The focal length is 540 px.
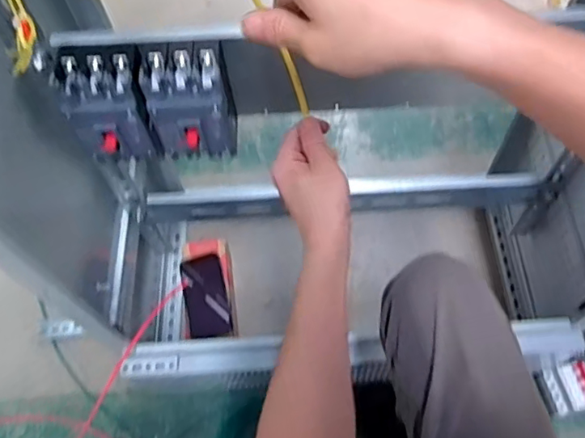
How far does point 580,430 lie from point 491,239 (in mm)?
366

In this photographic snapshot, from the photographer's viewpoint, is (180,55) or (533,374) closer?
(180,55)

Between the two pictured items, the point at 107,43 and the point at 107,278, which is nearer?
the point at 107,43

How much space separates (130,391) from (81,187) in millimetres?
391

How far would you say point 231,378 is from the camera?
2.706 feet

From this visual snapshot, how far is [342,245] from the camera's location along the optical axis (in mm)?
485

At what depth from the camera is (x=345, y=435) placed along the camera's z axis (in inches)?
17.29

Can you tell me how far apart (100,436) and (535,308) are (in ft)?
2.55

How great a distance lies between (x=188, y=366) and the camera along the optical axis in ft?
2.61

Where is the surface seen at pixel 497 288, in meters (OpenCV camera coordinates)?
(0.387, 0.132, 1.008)

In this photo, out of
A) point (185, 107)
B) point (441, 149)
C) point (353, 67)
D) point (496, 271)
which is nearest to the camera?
point (353, 67)

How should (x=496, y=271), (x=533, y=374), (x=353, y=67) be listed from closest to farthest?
(x=353, y=67)
(x=533, y=374)
(x=496, y=271)

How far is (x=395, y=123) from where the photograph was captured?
1.19 meters

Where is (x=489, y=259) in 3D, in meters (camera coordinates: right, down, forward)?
(0.380, 0.077, 1.030)

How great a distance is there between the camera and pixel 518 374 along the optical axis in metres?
0.54

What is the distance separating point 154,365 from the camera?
78.1cm

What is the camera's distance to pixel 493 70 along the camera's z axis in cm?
27.5

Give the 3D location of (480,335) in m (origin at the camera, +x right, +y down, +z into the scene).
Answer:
(0.190, 0.118, 0.539)

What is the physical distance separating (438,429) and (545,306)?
1.694ft

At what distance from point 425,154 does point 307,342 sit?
793 mm

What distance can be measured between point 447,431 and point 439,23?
40.0cm

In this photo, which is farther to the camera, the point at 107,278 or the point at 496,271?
the point at 496,271

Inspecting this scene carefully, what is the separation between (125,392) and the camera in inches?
36.95
